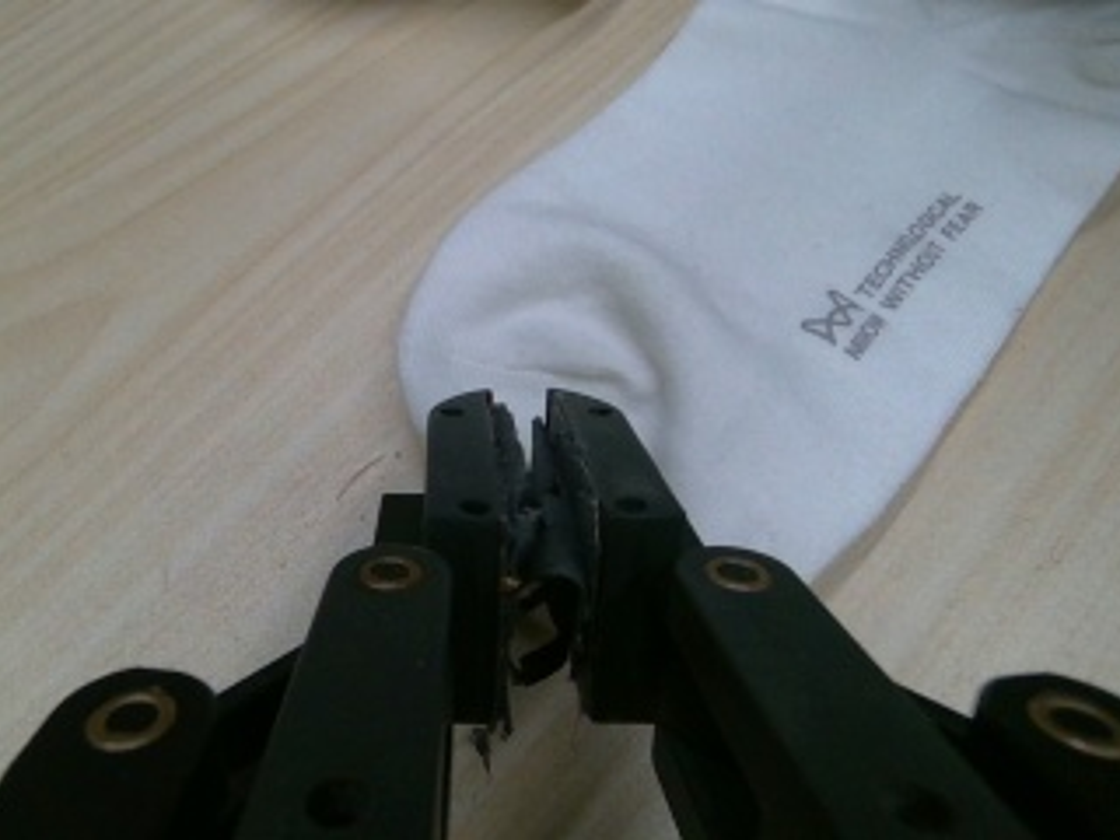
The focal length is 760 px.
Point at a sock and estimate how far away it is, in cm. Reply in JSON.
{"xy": [764, 225], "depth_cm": 12.2}
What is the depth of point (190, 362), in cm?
13.1
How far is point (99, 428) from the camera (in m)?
0.13
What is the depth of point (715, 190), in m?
0.13
